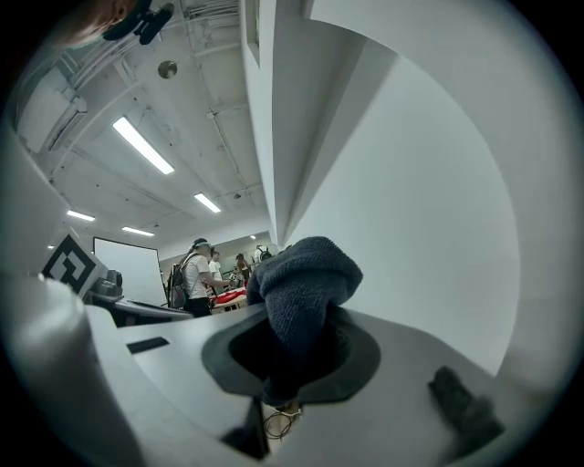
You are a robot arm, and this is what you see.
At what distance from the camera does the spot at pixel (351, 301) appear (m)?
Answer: 0.563 meters
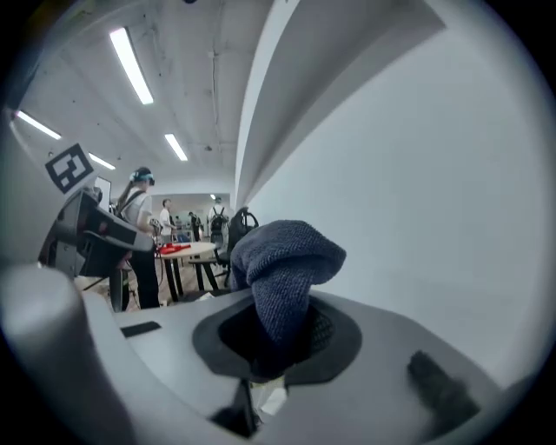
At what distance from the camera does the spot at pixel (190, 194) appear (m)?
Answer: 3.646 meters
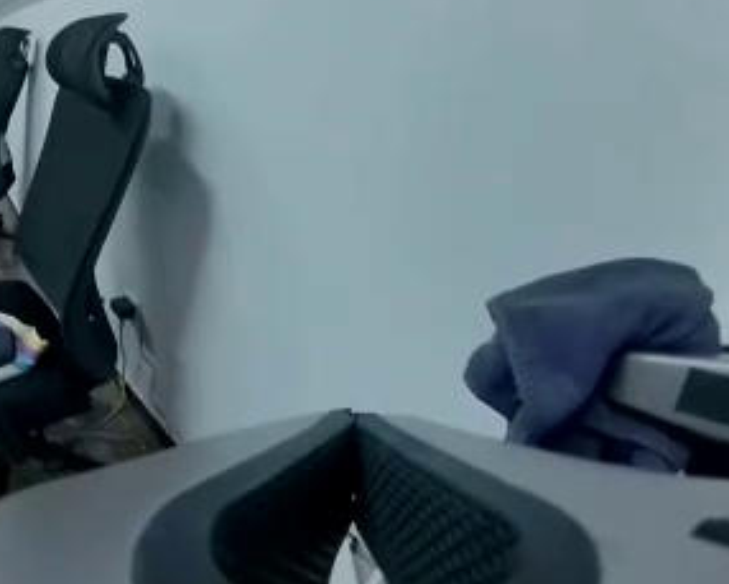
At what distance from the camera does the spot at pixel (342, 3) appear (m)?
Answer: 0.435 meters
